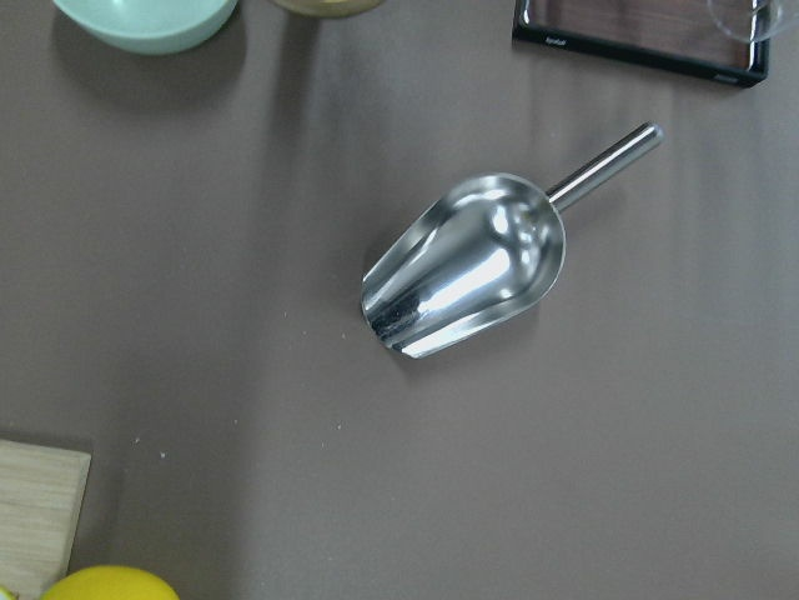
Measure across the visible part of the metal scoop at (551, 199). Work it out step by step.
Actual size: about 23.6 cm
Edge pixels: (380, 337), (646, 124)
Apparent size = sqrt((646 - 380)^2 + (337 - 124)^2) = 341 px
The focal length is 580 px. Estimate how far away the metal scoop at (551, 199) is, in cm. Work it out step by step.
Depth = focal length * actual size / apparent size = 580 * 23.6 / 341 = 40.1 cm
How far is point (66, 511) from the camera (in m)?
0.359
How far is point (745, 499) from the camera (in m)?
0.432
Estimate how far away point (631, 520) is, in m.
0.418
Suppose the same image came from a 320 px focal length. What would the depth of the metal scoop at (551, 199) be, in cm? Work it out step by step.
Depth = focal length * actual size / apparent size = 320 * 23.6 / 341 = 22.1 cm
